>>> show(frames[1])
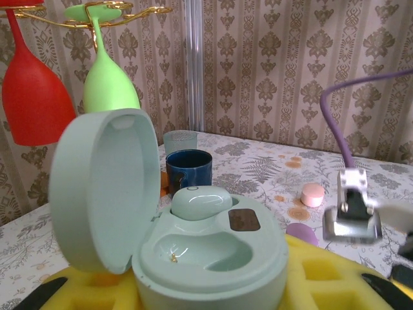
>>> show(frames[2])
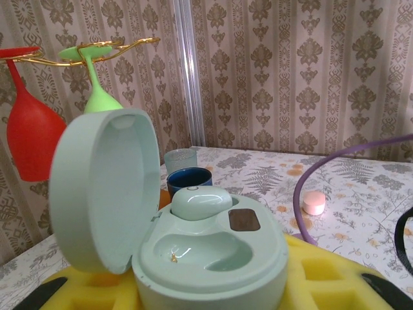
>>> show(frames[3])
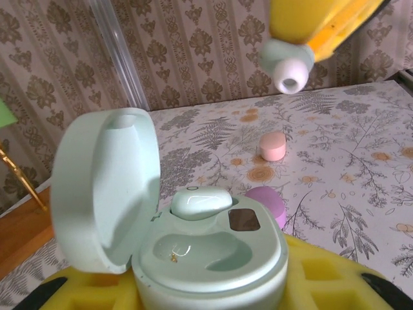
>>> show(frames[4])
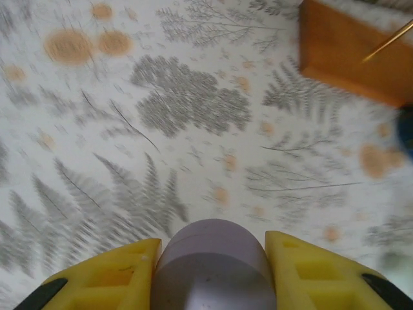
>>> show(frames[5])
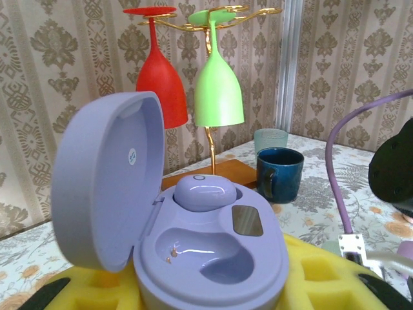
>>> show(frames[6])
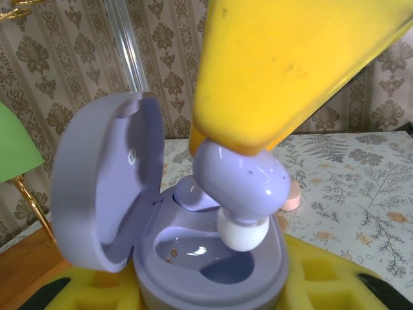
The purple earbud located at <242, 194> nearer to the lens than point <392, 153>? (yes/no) Yes
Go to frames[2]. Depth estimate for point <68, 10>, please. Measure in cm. Roughly 51.7 centimetres
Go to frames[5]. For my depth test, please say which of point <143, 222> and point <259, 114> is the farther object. Point <259, 114>
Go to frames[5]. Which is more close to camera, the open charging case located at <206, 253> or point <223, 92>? The open charging case located at <206, 253>
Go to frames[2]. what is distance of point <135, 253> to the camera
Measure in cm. Roughly 6.4 centimetres
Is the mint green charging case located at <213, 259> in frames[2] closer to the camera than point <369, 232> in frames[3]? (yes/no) Yes
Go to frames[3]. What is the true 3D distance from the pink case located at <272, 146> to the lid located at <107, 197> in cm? Roughly 33.8 centimetres
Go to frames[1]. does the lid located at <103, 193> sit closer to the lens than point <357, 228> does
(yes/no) Yes
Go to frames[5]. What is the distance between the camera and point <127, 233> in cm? Roughly 6.8 centimetres
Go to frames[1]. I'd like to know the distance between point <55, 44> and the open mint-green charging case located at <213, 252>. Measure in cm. Roughly 55.8 centimetres
